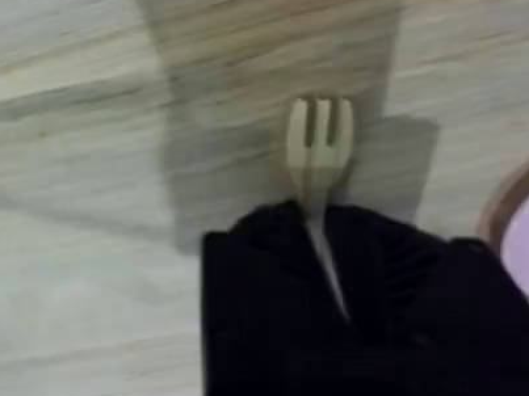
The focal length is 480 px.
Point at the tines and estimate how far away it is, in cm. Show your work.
Location: (319, 139)
Edges: (284, 156), (353, 156)
Span in pixels = 353 - 284 = 69 px
Physical span ≈ 2.8 cm
Depth = focal length · physical span / span in pixels = 480 · 2.8 / 69 = 19.5 cm
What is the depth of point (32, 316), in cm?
23.7
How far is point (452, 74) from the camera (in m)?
0.178
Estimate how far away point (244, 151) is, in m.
0.193
